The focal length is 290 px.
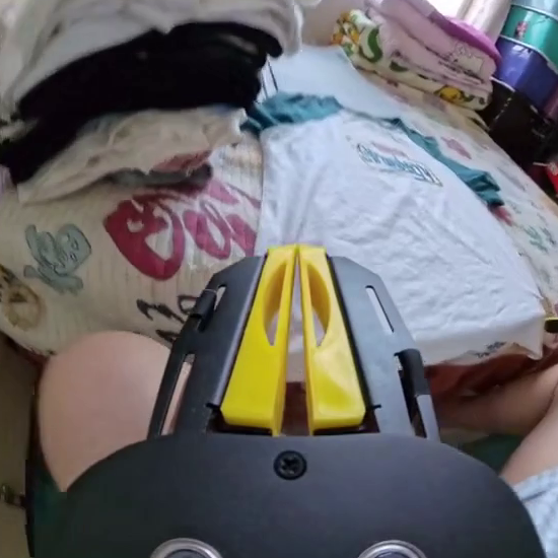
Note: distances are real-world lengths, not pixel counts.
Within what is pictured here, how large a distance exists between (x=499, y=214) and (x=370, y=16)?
1.596m

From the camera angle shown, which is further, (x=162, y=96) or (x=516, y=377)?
(x=516, y=377)

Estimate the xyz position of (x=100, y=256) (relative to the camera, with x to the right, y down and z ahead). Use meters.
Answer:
(-0.224, -0.023, 0.319)

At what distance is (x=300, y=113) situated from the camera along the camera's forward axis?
655 millimetres

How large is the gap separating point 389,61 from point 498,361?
1724mm

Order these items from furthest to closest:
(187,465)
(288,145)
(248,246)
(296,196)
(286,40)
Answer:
(288,145) > (296,196) > (248,246) > (286,40) > (187,465)

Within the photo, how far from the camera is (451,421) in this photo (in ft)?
2.456

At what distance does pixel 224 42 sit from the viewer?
0.708 ft

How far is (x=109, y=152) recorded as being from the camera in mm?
283

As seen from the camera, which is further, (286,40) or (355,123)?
(355,123)

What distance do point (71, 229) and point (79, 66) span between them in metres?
0.205

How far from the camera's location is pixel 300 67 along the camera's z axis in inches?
40.12

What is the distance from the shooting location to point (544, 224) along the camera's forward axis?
33.27 inches

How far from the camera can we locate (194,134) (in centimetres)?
28.7

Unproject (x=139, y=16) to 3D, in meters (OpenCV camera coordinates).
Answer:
(-0.118, -0.203, 0.149)

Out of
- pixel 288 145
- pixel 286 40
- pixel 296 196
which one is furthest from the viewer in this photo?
pixel 288 145

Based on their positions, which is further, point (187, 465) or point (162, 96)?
point (162, 96)

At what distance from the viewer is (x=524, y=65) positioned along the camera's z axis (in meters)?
1.309

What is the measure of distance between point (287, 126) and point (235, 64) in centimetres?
38.9

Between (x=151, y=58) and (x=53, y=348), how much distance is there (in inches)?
16.54

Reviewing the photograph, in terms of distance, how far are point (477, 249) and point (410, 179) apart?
233 millimetres

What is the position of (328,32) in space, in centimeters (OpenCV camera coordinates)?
(37.3, -194.5, 170.6)

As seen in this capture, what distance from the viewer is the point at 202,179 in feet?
1.463
